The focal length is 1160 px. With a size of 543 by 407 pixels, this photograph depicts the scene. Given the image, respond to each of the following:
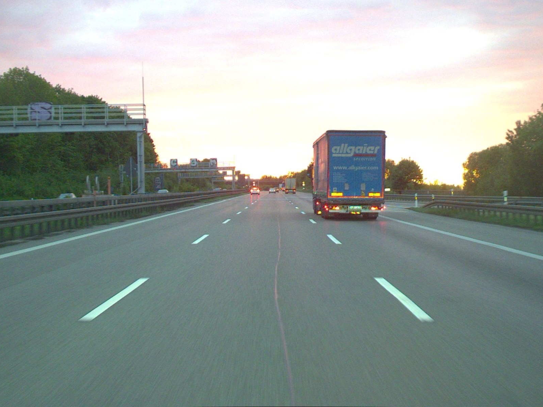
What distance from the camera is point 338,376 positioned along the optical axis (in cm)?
927

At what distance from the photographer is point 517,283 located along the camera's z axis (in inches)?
718

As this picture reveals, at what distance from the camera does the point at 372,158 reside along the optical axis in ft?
166

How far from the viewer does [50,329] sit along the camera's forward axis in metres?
12.4

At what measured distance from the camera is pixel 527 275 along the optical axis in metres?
19.8

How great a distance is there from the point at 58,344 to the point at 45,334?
844mm

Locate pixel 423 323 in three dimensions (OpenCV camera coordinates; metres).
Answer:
(1.71, 1.34, 13.07)

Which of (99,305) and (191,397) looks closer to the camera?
(191,397)

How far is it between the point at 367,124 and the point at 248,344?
131 feet

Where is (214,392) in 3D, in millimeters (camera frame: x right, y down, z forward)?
(-421, 1389, 8620)

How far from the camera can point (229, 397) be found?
8.38m

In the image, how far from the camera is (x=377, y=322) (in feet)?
43.5

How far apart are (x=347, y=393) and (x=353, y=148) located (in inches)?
1664

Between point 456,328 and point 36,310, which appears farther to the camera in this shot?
point 36,310

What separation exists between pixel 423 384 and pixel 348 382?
589mm

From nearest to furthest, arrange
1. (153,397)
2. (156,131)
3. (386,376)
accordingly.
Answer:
(153,397) → (386,376) → (156,131)

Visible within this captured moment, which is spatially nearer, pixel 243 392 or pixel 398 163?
pixel 243 392

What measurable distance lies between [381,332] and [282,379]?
127 inches

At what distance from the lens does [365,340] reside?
38.1 feet

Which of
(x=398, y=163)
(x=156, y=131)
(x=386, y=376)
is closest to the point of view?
(x=386, y=376)

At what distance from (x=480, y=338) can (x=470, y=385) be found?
2948mm

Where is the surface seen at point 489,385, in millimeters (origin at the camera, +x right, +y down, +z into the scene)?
(1666, 1386, 8888)

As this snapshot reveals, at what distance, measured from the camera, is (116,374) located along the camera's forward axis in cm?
951
